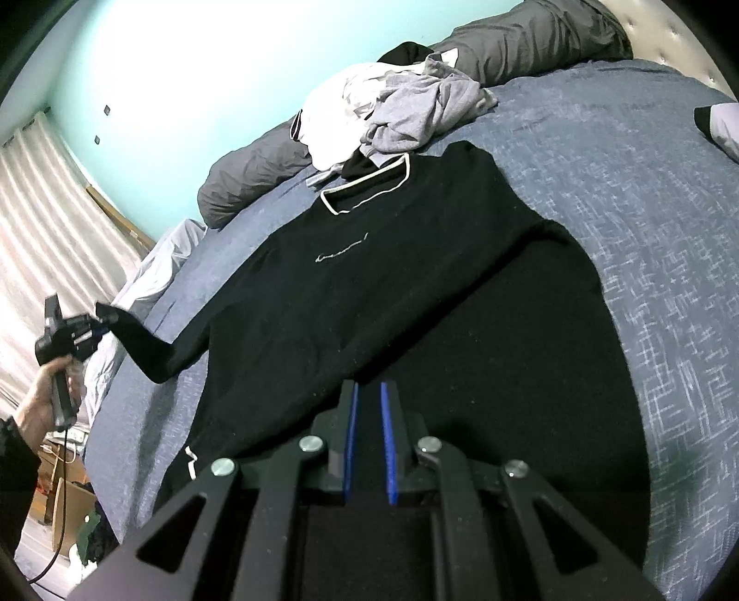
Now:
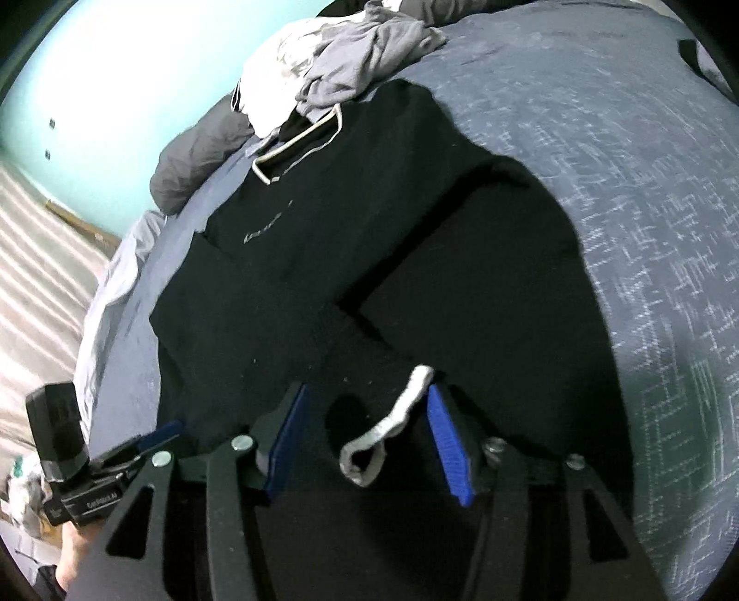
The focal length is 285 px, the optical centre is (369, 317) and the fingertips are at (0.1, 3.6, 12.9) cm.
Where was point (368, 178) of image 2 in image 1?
[446, 225]
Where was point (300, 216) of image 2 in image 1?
[376, 247]
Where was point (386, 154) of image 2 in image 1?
[461, 207]
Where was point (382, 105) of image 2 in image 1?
[452, 162]
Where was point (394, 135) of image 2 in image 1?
[467, 191]
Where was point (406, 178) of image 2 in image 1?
[480, 229]
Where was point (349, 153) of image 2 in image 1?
[423, 200]
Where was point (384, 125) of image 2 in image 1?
[456, 180]
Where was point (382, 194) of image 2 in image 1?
[460, 239]
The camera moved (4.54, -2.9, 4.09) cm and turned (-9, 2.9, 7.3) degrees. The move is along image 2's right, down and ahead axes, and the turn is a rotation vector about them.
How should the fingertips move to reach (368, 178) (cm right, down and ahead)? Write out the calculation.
Match in image 1: (446, 225)
Lens distortion: too large to triangulate
Depth ~ 19.2 cm
Right of the camera ~ -0.1 cm
Down from the camera ~ -10.3 cm
From the fingertips = (right, down, depth) - fingertips = (-0.1, -10.3, 19.2) - (0.1, 3.6, 12.9) = (-0.2, -13.9, 6.3) cm
Between the fingers? no
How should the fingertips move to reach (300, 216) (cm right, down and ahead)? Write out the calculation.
Match in image 1: (376, 247)
Lens distortion: too large to triangulate
Depth ~ 23.0 cm
Right of the camera ~ -5.9 cm
Down from the camera ~ -8.8 cm
From the fingertips = (right, down, depth) - fingertips = (-5.9, -8.8, 23.0) - (0.1, 3.6, 12.9) = (-6.0, -12.4, 10.1) cm
Between the fingers? no
